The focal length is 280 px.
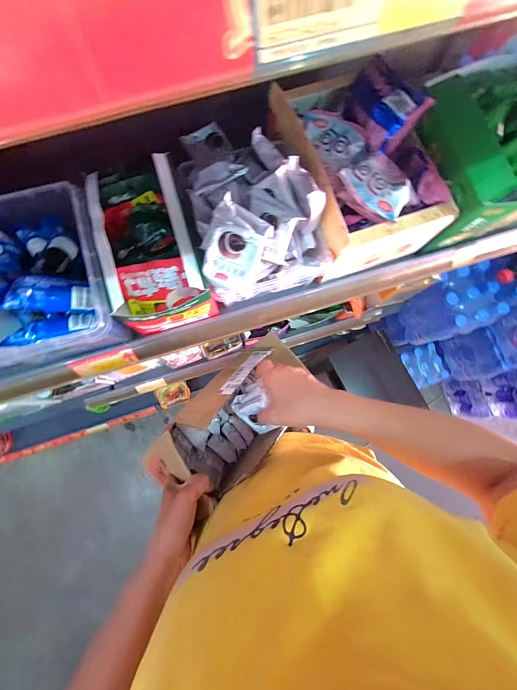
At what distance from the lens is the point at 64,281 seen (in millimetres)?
329

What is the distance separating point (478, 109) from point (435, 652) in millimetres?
519

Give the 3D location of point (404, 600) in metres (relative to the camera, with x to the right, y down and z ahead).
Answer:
(0.086, 0.150, 0.166)

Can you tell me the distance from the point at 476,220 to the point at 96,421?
1.255 m

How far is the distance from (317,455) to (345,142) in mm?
410

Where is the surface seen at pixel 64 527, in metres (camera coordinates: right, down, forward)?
(-0.888, 0.835, 1.300)

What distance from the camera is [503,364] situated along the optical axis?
968 millimetres

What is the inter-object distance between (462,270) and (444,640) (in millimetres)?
839

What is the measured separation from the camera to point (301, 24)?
92 mm

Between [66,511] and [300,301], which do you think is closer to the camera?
[300,301]

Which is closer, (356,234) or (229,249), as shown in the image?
(229,249)

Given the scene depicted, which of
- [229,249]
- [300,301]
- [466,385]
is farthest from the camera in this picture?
[466,385]

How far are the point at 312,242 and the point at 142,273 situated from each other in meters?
0.225

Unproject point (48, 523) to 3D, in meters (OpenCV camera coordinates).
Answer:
(-0.947, 0.805, 1.278)

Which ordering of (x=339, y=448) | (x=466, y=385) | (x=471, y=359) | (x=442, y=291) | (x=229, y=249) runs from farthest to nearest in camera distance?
(x=466, y=385), (x=471, y=359), (x=442, y=291), (x=339, y=448), (x=229, y=249)

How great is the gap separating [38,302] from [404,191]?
1.468 feet

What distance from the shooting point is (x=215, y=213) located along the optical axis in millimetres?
316

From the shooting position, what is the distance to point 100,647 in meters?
0.268

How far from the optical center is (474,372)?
1.090m

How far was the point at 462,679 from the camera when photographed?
134 mm

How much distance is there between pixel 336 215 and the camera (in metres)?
0.344

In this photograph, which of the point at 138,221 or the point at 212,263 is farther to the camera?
the point at 138,221

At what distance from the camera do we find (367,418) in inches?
13.50
